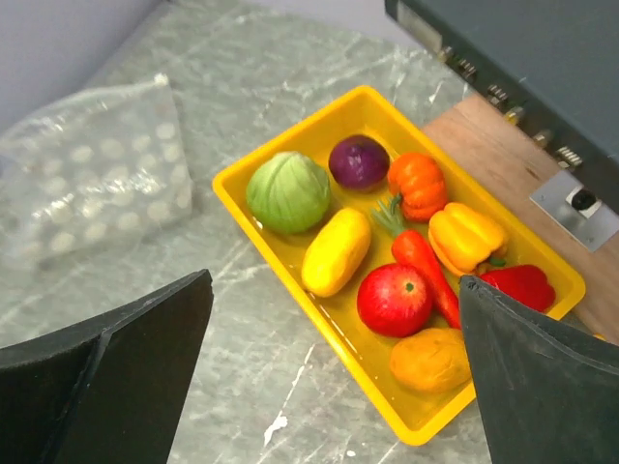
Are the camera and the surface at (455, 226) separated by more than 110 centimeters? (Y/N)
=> N.
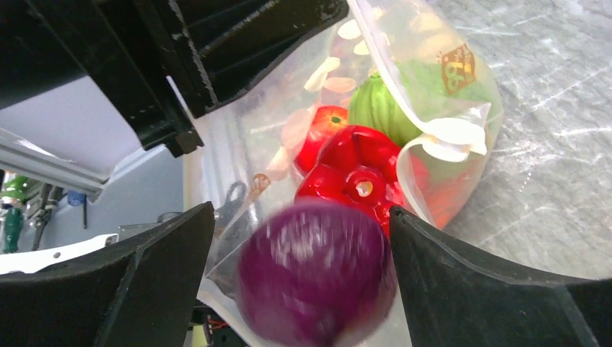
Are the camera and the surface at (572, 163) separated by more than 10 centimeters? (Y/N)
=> Y.
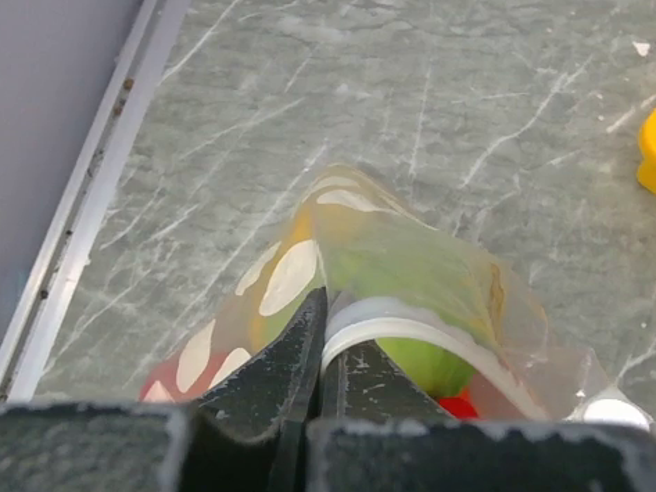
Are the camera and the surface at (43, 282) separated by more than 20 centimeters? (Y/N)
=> Y.
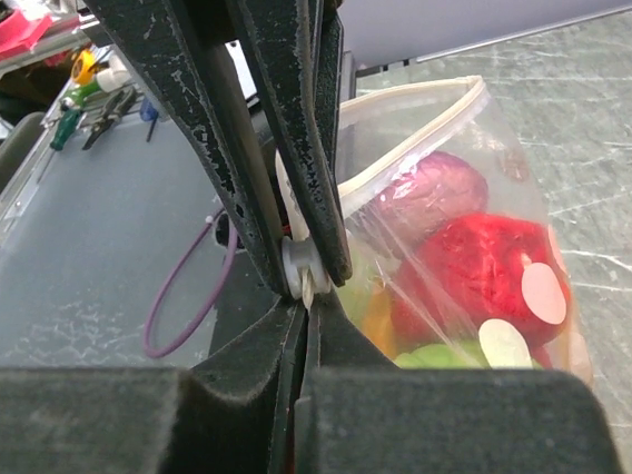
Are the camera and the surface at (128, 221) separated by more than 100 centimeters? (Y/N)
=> N.
